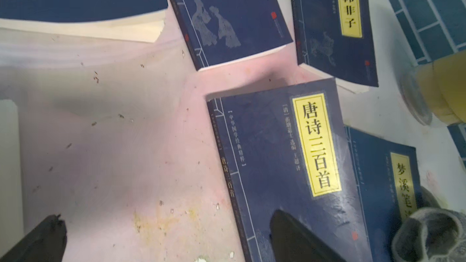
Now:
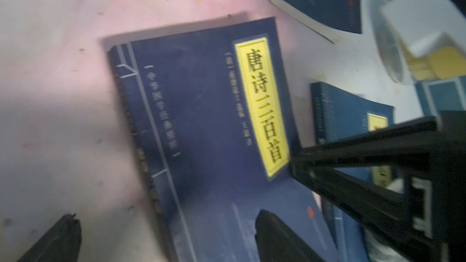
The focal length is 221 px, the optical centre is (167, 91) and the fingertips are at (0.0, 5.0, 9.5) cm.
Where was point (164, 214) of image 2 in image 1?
[236, 198]
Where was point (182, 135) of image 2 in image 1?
[247, 154]
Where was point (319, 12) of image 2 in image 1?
[340, 72]
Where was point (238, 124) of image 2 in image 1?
[291, 154]
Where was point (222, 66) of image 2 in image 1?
[279, 113]
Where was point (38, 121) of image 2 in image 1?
[170, 149]
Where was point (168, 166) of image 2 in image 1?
[239, 170]
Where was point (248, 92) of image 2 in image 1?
[301, 132]
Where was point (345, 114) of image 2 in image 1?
[366, 152]
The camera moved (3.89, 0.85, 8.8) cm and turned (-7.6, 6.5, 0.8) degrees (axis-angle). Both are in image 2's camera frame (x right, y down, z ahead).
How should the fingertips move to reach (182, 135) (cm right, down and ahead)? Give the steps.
In image 1: (247, 154)
Lens distortion: small
Without the rotation = (247, 154) rotated by (7.6, -6.5, -0.8) degrees = (218, 121)
Parallax in x = 218 - 182 = 36 px
Pixels from centre = 218 - 167 = 51 px
Depth = (focal length * move right - pixels from centre * move ahead) / parallax = (221 * 3.89 - 51 * 8.8) / 36 = (859.69 - 448.8) / 36 = 410.89 / 36 = 11.4 cm
Right of the camera ≈ 0.8 cm
Down from the camera ≈ 2.1 cm
Offset = (right, down, depth) - fingertips = (0.8, 2.1, 11.4) - (0.0, 5.0, 9.5) = (0.8, -2.9, 1.9) cm
Would closing now pinch that exact spot? no
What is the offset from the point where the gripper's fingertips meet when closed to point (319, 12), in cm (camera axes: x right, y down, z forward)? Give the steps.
In image 1: (340, 72)
Lens distortion: small, but non-square pixels can throw off triangulation
Depth by eye ≈ 23.9 cm
Right of the camera ≈ 16.5 cm
Down from the camera ≈ -8.0 cm
Offset = (right, down, depth) - fingertips = (16.5, -8.0, 23.9) - (0.0, 5.0, 9.5) = (16.5, -13.0, 14.4) cm
Would closing now pinch that exact spot? no
